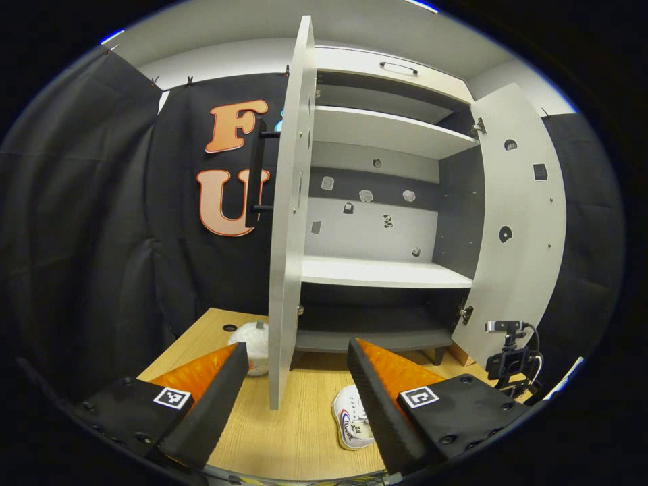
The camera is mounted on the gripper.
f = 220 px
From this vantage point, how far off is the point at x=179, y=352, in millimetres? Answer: 491 mm
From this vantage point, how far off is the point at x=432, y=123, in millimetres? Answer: 703 mm
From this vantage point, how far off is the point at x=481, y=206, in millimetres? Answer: 506 mm
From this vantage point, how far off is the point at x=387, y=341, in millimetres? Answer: 519 mm
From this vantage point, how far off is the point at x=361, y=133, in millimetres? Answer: 622 mm
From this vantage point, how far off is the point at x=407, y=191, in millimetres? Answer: 758 mm
